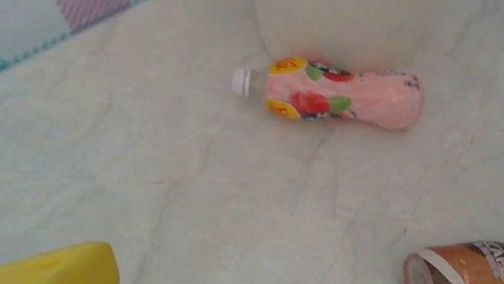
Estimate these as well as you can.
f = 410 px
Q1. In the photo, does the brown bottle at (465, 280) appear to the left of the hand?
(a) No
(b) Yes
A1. a

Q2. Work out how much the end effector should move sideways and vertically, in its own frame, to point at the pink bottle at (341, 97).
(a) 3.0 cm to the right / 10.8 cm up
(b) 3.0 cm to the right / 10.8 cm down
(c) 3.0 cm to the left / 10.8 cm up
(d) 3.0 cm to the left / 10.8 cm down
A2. b

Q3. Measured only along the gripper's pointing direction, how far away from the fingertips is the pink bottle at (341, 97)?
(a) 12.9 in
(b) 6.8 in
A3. a

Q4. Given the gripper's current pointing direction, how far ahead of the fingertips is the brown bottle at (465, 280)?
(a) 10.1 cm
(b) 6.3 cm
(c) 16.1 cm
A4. c

